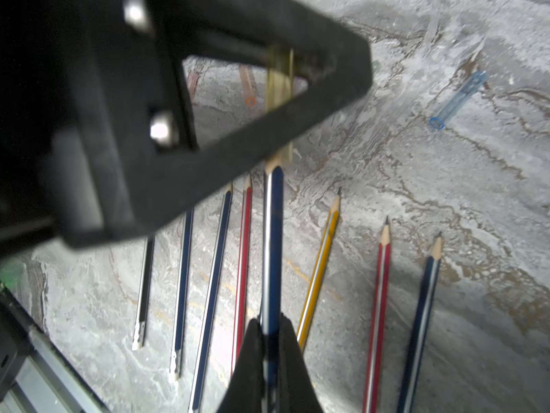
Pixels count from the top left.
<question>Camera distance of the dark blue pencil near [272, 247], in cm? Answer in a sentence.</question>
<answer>From where the picture was taken, the dark blue pencil near [272, 247] is about 8.0 centimeters away.</answer>
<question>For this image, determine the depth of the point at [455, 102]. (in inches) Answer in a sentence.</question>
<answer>The camera is separated from the point at [455, 102] by 6.7 inches.</answer>
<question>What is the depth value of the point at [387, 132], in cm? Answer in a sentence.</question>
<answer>From the lens, the point at [387, 132] is about 18.3 centimeters away.</answer>
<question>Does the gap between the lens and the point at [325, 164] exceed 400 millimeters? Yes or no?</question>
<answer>no</answer>
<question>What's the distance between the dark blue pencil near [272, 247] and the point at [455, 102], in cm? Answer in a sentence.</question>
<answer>The dark blue pencil near [272, 247] and the point at [455, 102] are 18.5 centimeters apart.</answer>
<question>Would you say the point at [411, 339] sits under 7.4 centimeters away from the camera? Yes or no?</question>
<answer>no</answer>
